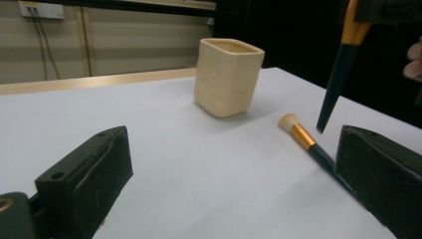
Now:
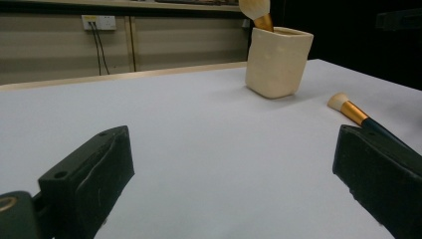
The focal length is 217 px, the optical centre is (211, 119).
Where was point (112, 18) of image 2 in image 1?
[59, 6]
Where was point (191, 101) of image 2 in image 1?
[128, 122]
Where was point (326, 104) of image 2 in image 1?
[277, 124]
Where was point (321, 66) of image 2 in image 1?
[277, 75]
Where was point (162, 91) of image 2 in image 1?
[95, 109]
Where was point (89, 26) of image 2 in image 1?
[28, 12]
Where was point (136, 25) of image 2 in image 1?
[90, 15]
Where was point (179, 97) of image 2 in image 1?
[114, 117]
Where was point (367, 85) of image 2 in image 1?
[319, 99]
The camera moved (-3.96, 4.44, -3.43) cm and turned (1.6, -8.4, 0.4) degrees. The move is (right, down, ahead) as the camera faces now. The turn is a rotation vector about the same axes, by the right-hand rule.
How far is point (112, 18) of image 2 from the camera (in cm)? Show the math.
Match in image 1: (59, 6)
Lens distortion: small
Without the rotation = (59, 6) rotated by (-1.6, 8.4, -0.4) degrees = (103, 23)
Disparity in x = 103 − 112 = -9 px, too small to triangulate
Estimated depth ≈ 126.1 cm
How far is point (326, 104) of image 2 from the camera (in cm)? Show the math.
Match in image 1: (277, 124)
Lens distortion: small
Without the rotation = (277, 124) rotated by (-1.6, 8.4, -0.4) degrees = (314, 130)
Disparity in y = 130 − 104 = 26 px
Pixels from centre = 130 − 119 = 11 px
Depth = (focal length × move down − pixels from centre × move ahead) / disparity = (217 × 4.44 − 11 × (-3.43)) / 26 = (963.48 − (-37.73)) / 26 = 1001.21 / 26 = 38.5 cm
